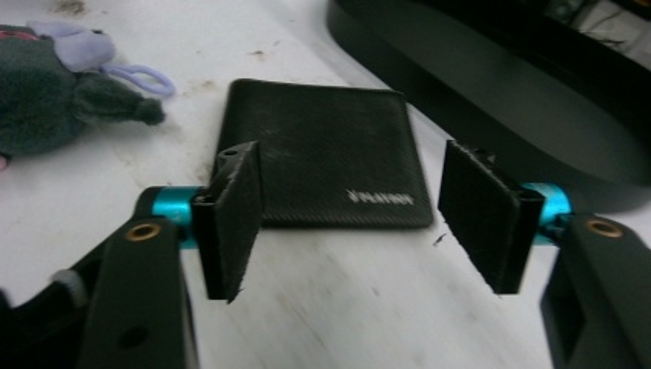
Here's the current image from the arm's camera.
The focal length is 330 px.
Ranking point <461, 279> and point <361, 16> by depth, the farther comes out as point <361, 16>.
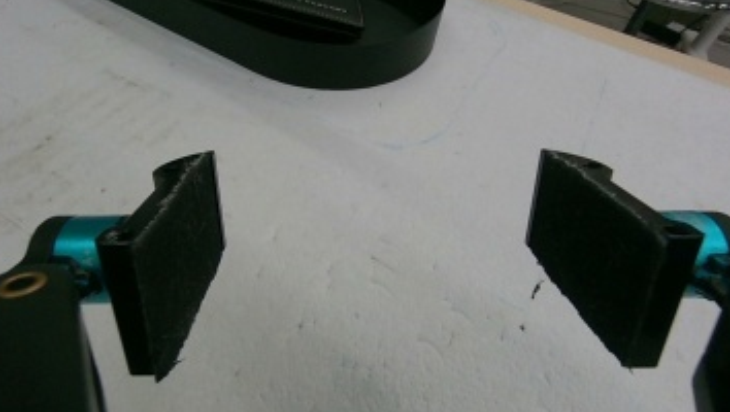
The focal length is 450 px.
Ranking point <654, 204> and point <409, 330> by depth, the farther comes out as point <654, 204>.
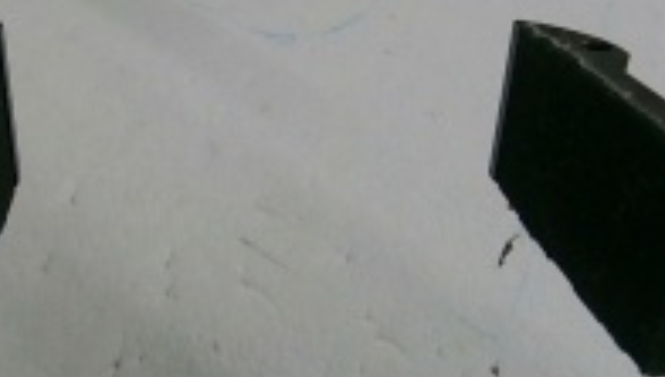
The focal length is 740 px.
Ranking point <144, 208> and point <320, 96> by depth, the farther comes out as point <320, 96>.
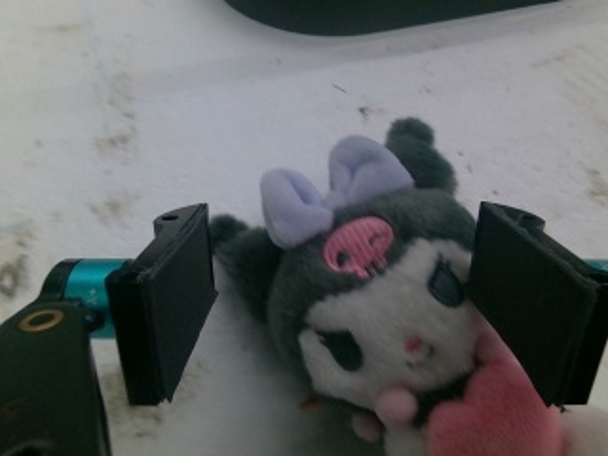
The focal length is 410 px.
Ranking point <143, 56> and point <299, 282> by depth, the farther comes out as point <143, 56>.
